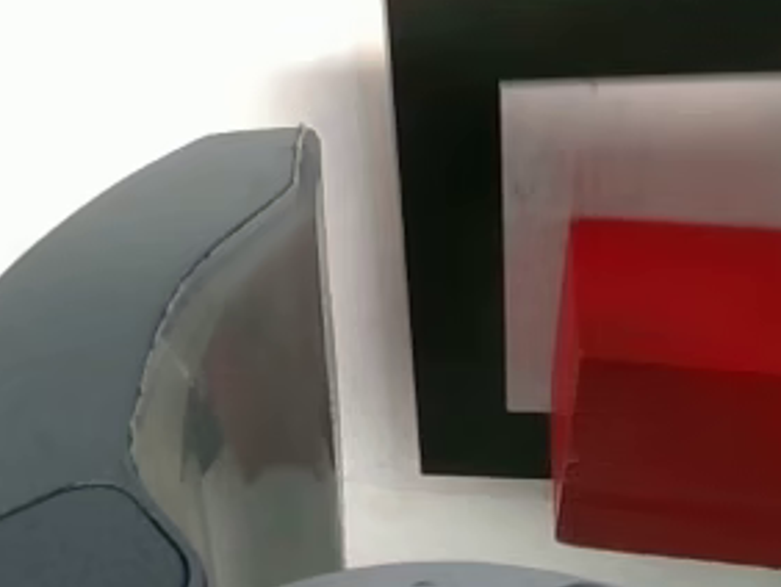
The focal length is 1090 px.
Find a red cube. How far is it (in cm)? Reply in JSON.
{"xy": [704, 383], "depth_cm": 15.5}
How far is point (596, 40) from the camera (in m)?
0.170
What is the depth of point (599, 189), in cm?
18.5
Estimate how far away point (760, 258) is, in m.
0.176
